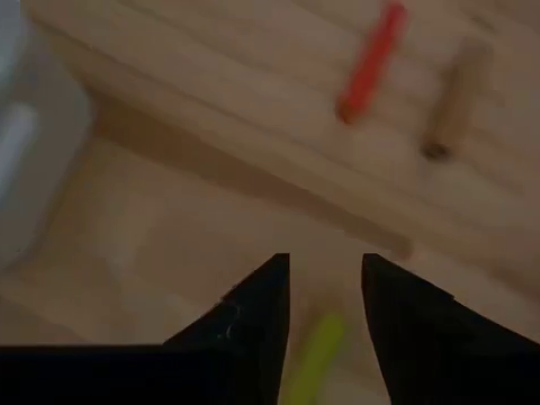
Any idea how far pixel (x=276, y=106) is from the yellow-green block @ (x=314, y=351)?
I'd say 15 centimetres.
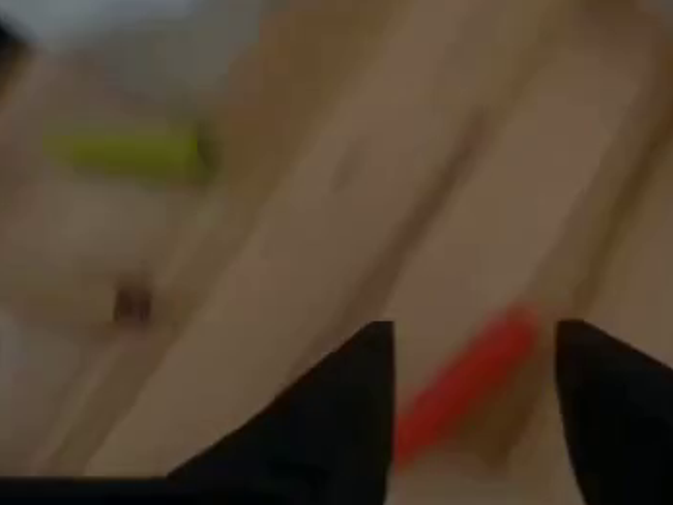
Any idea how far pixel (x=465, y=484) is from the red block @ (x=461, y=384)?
I'd say 4 centimetres.
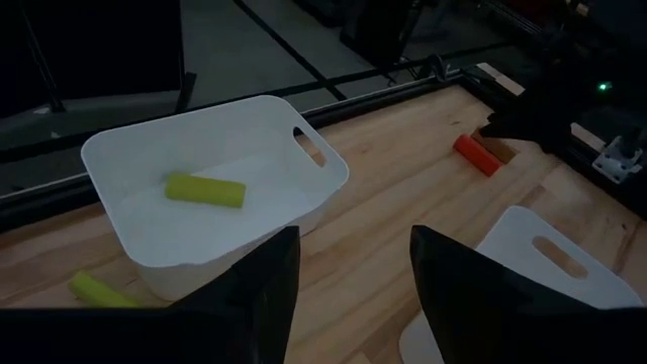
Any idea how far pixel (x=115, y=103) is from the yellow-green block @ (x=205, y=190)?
I'd say 167 centimetres.
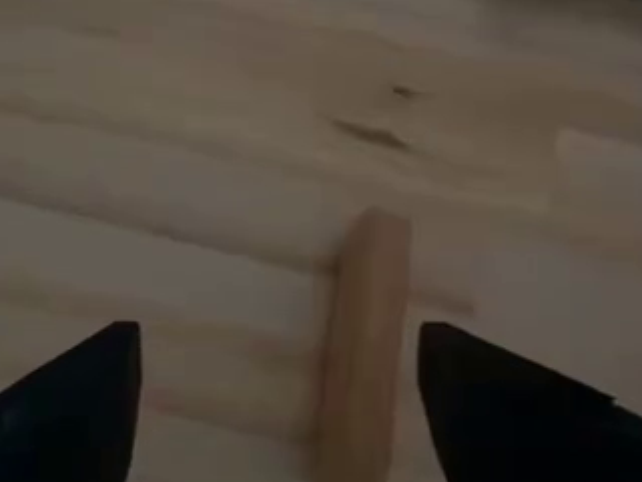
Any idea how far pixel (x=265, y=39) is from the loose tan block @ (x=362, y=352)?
I'd say 11 centimetres.
